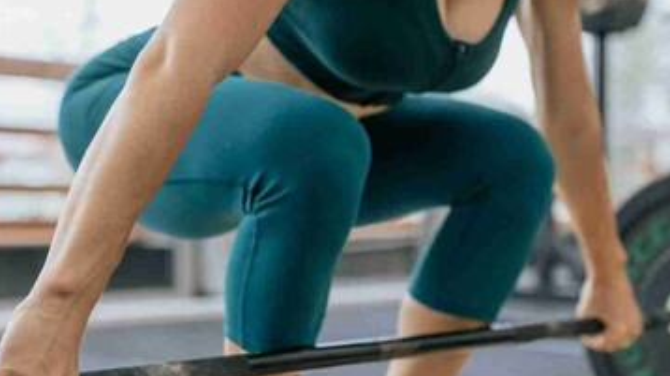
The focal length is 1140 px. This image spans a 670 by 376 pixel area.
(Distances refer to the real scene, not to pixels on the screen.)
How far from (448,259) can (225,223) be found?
29 cm

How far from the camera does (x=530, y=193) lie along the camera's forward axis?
136cm

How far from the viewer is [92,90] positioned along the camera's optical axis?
120 cm

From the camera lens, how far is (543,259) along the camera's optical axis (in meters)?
4.39

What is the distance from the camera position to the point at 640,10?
260 cm

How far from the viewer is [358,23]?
111 cm

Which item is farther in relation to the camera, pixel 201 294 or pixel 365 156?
pixel 201 294

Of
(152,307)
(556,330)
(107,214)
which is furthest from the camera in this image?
(152,307)

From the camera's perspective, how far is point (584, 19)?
8.63 ft

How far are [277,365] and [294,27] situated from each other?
13.4 inches

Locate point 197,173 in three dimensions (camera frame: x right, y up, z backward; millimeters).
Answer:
(-133, 14, -1136)

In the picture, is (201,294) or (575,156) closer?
(575,156)

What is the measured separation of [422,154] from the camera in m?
1.32

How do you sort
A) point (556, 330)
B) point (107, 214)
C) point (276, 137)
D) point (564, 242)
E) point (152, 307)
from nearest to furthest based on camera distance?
point (107, 214) → point (276, 137) → point (556, 330) → point (152, 307) → point (564, 242)

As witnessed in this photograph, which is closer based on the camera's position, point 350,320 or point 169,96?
point 169,96

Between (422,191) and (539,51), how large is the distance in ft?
0.72

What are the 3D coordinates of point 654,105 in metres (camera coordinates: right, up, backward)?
(1.62, 0.42, -5.72)

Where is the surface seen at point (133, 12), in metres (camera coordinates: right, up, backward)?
(-0.22, 0.19, -1.27)

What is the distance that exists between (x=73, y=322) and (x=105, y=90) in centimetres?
37

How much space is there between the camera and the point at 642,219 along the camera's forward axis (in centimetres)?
179

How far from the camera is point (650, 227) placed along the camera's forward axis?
1.78 m

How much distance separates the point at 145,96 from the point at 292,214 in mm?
249

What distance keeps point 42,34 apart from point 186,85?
1.08 metres
